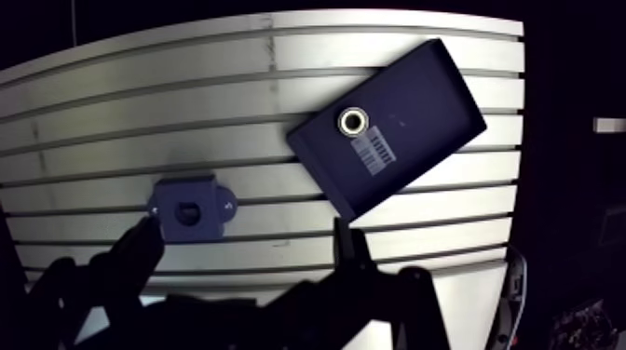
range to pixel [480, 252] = 48.0 centimetres.
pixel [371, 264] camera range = 12.2 centimetres.
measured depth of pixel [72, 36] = 118.0 centimetres.
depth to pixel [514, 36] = 39.0 centimetres.
